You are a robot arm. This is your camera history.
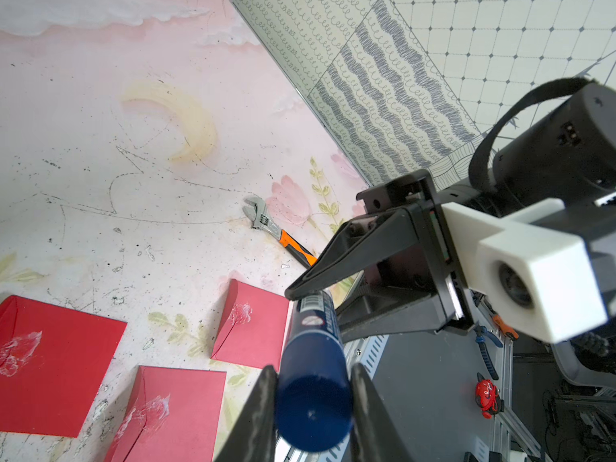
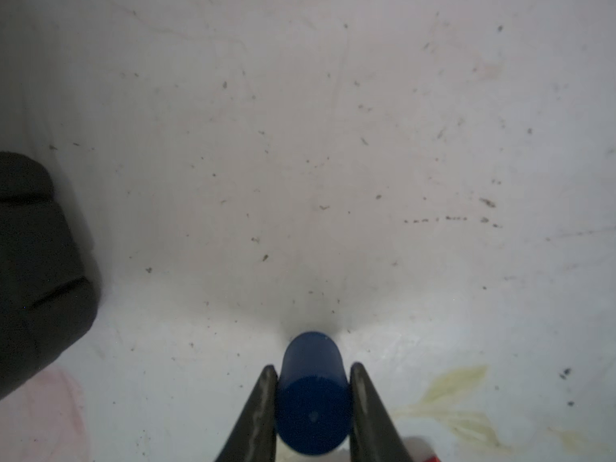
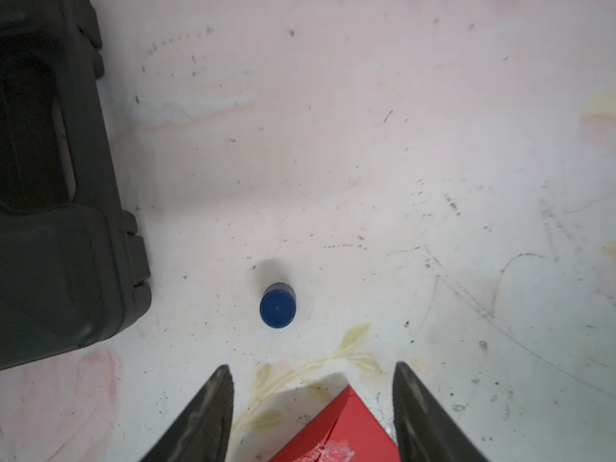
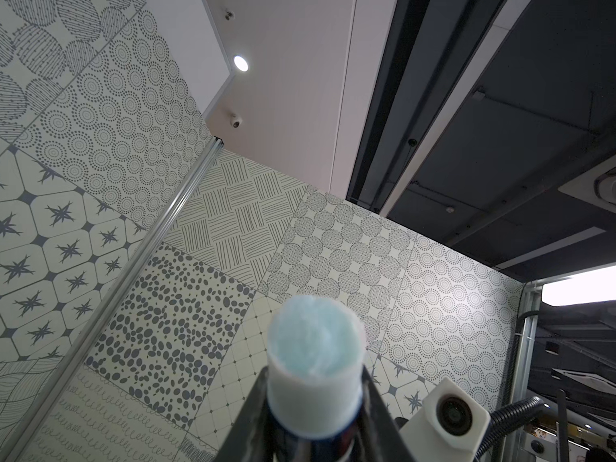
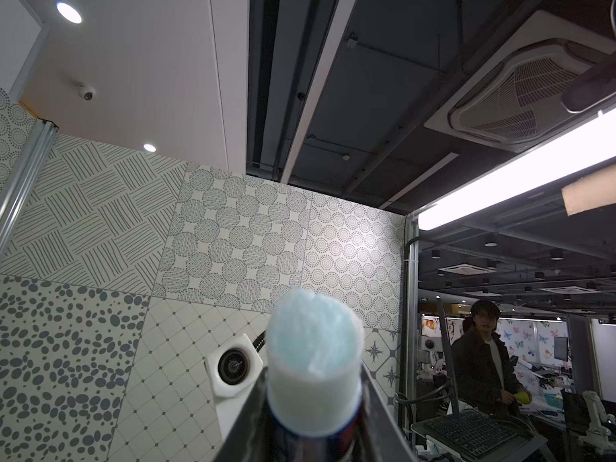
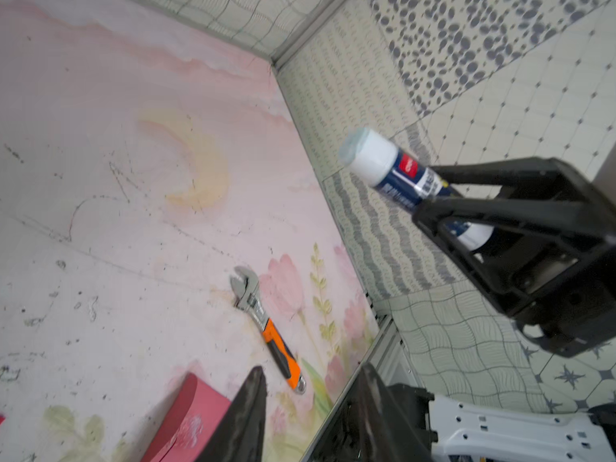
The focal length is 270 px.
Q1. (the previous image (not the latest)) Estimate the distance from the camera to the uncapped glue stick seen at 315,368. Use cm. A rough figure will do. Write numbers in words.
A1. six centimetres

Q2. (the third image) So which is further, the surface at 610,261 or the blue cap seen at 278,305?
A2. the surface at 610,261

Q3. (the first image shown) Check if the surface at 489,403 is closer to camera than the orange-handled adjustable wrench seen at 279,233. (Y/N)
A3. N

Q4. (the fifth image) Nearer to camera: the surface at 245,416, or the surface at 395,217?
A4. the surface at 245,416

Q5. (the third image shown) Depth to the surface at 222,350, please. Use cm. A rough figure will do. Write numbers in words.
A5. twenty-one centimetres

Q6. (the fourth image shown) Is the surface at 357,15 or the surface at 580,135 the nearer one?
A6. the surface at 357,15

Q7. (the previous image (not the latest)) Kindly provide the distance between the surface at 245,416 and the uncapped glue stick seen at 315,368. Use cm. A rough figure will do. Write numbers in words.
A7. three centimetres

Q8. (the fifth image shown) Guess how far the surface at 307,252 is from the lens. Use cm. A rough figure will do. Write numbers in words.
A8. seventy-seven centimetres

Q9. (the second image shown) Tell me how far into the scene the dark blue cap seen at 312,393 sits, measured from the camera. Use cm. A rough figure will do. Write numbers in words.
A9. eight centimetres

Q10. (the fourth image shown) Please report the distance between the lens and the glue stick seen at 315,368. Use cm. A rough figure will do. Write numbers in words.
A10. six centimetres

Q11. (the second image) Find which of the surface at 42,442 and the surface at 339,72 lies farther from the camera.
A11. the surface at 42,442

